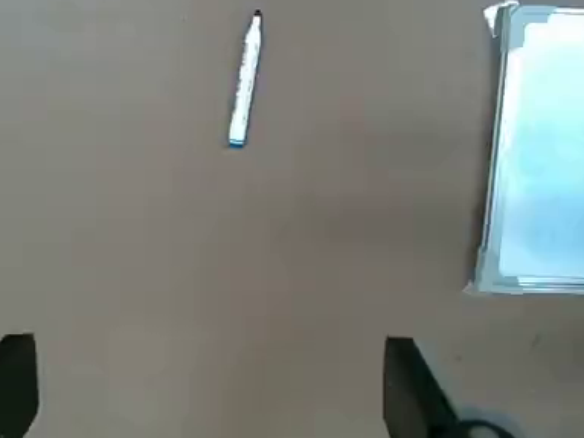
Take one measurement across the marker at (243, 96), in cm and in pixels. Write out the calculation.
Physical size ≈ 13.6 cm
Endpoints: (235, 147), (257, 12)
Apparent size = sqrt((257 - 235)^2 + (147 - 12)^2) = 137 px
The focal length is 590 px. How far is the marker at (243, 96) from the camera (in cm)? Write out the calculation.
Distance from the camera = focal length * physical size / apparent size = 590 * 13.6 / 137 = 58.6 cm
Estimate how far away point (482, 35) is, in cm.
59.2
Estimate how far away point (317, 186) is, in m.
0.613
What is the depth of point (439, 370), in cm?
64.3
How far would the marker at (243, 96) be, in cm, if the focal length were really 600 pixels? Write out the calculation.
Distance from the camera = focal length * physical size / apparent size = 600 * 13.6 / 137 = 59.6 cm
